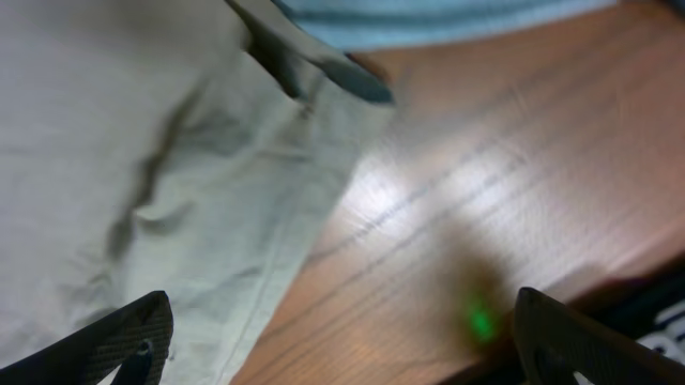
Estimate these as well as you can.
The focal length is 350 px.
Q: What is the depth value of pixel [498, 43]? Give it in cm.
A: 14.5 centimetres
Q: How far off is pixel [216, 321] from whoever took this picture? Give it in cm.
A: 22.6 centimetres
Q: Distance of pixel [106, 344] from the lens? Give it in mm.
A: 71 millimetres
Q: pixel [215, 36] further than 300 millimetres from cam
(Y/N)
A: N
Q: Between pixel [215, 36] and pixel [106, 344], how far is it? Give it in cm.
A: 11.9 centimetres
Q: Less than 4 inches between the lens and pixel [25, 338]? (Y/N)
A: N
